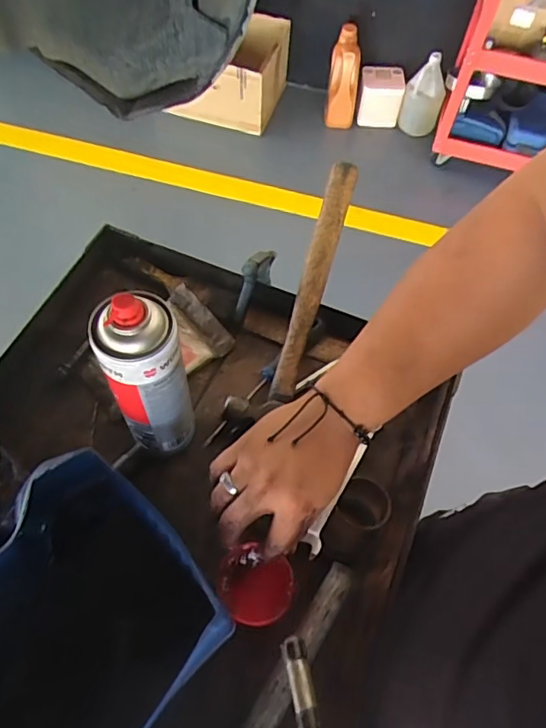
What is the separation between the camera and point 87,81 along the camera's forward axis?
275mm

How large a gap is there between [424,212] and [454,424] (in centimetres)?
158.8

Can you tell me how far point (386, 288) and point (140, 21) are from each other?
5.458 ft

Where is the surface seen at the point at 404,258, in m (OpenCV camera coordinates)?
(0.441, -0.351, 1.800)

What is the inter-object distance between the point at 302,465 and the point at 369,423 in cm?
6.5

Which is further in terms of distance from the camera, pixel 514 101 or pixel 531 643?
pixel 514 101

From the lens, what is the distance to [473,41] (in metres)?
1.600

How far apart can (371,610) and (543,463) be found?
10.24 inches

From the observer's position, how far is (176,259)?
649 millimetres

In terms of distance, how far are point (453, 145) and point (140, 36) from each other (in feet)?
6.098

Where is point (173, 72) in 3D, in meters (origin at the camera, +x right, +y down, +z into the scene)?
(-0.044, -0.129, 0.241)

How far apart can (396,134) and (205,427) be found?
1885mm

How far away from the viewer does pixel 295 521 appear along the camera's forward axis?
0.411 meters

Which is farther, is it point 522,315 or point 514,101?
point 514,101

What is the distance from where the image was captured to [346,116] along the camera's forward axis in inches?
80.96

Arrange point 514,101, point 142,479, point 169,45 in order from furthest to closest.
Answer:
point 514,101, point 142,479, point 169,45

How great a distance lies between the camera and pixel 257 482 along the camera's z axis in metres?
0.415

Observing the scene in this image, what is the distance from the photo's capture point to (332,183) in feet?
2.063

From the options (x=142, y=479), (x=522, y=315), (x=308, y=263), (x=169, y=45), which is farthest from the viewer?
(x=308, y=263)

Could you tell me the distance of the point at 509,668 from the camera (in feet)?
0.779

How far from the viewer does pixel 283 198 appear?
190.5 centimetres

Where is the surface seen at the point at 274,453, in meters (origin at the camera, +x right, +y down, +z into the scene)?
(0.002, 0.071, 0.417)

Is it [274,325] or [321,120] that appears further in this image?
[321,120]
